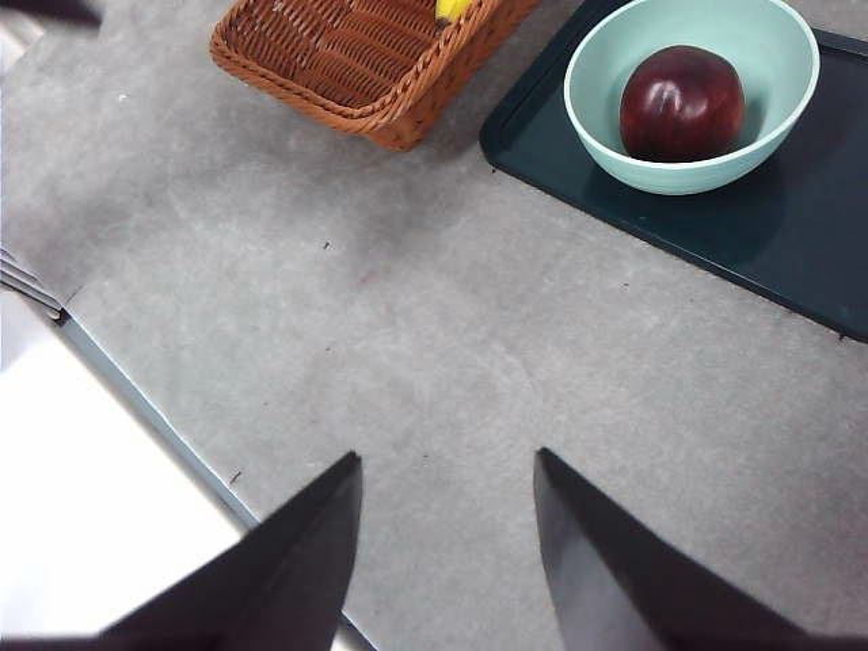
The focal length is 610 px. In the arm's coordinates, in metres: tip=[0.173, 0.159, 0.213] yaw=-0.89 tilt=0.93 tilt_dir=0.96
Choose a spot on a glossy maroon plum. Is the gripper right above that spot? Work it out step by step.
Glossy maroon plum: pixel (681, 102)
Spot straight below the gripper: (586, 580)
Gap right in the image: about 0.078 m
Gap up in the image: about 0.211 m
Image right, in the arm's axes = (cos(yaw), sin(yaw)) = (cos(-0.89), sin(-0.89)) = (0.629, -0.777)
Image up, in the arm's axes = (-sin(yaw), cos(yaw)) = (0.777, 0.629)
Move = gap right * image right + gap up * image up = 0.078 * (0.629, -0.777) + 0.211 * (0.777, 0.629) = (0.213, 0.072) m
New position = tip + move = (0.173, 0.159) + (0.213, 0.072) = (0.386, 0.231) m
Distance to move = sqrt(0.213^2 + 0.072^2) = 0.225 m
Lined up (within 0.02 m)? 0.225 >= 0.02, so no
